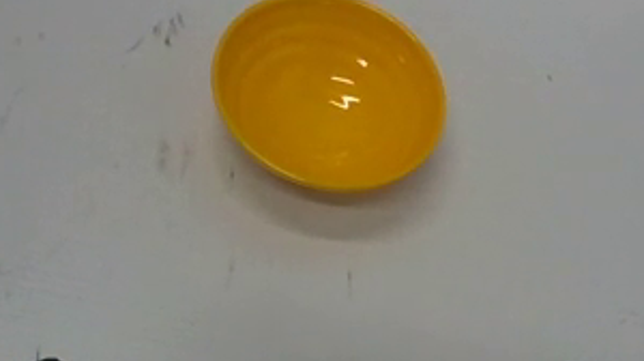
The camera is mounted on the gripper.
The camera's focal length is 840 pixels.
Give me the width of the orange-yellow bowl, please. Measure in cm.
The estimated width of the orange-yellow bowl is 12.5 cm.
